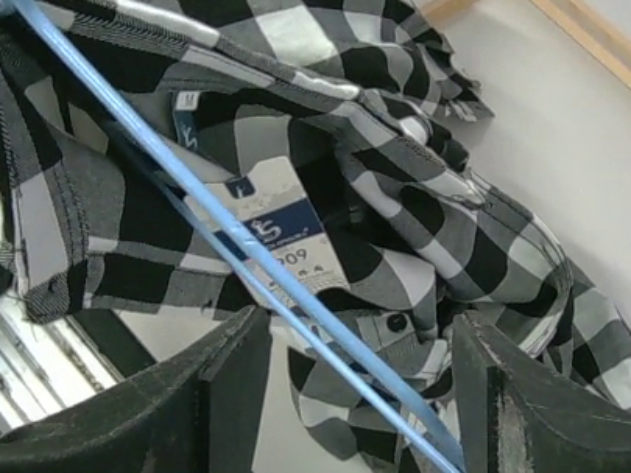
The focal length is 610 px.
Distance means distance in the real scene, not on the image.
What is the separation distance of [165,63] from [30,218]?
0.232 feet

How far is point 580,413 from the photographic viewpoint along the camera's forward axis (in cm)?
7.7

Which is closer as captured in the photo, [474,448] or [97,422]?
[97,422]

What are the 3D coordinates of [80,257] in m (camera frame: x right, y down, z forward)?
(-0.081, 0.007, 0.223)

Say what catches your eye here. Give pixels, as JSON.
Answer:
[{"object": "hanger", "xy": [108, 92]}]

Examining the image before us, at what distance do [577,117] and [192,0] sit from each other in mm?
414

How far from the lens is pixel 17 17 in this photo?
0.182 meters

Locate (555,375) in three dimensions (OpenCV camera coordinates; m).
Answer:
(0.038, 0.022, 0.093)

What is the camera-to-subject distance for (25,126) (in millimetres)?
199

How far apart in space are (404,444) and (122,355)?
0.280 meters

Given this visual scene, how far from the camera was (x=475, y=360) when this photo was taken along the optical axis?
0.105 m

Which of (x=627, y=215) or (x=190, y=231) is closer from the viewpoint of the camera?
(x=190, y=231)

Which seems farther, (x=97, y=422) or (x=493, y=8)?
(x=493, y=8)

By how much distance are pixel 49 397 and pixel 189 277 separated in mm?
385

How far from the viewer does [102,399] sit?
0.300 ft

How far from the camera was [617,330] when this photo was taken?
1.533ft

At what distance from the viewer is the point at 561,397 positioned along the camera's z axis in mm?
83

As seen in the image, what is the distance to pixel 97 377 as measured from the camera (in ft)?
1.864
